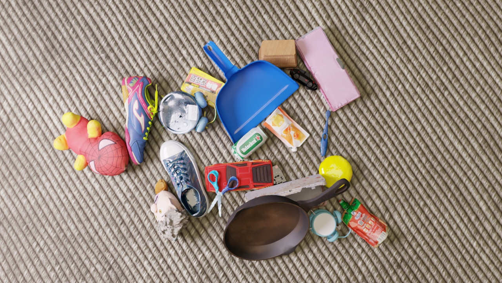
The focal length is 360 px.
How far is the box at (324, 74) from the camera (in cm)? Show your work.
Edges: (306, 33), (347, 104)
True span ≈ 23.0 cm
Span in pixels = sqrt((347 - 306)^2 + (104 - 33)^2) = 82 px
Distance from the camera = focal length * true span / span in pixels = 360 * 23.0 / 82 = 101.0 cm
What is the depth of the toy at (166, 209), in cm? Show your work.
Edges: (156, 183), (183, 227)
True span ≈ 14.0 cm
Span in pixels = sqrt((183 - 156)^2 + (227 - 183)^2) = 52 px
Distance from the camera = focal length * true span / span in pixels = 360 * 14.0 / 52 = 96.9 cm
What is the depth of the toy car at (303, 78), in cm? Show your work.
Edges: (291, 69), (317, 88)
True span ≈ 9.2 cm
Span in pixels = sqrt((317 - 291)^2 + (88 - 69)^2) = 32 px
Distance from the camera = focal length * true span / span in pixels = 360 * 9.2 / 32 = 103.5 cm
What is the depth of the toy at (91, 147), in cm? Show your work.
Edges: (54, 139), (127, 163)
True span ≈ 21.2 cm
Span in pixels = sqrt((127 - 54)^2 + (163 - 139)^2) = 77 px
Distance from the camera = focal length * true span / span in pixels = 360 * 21.2 / 77 = 99.1 cm
